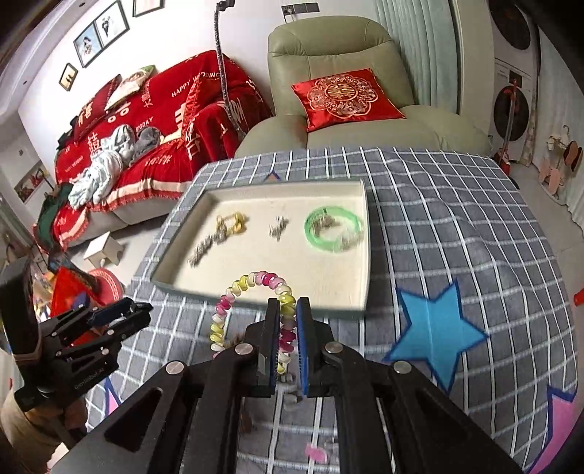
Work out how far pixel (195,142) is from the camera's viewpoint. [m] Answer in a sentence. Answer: Pixel (195,142) appears at a camera distance of 0.832m.
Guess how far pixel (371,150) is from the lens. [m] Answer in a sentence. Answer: The distance from the camera to pixel (371,150) comes out to 0.418m.
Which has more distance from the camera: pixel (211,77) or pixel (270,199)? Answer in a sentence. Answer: Out of pixel (270,199) and pixel (211,77), the one further from the camera is pixel (211,77).
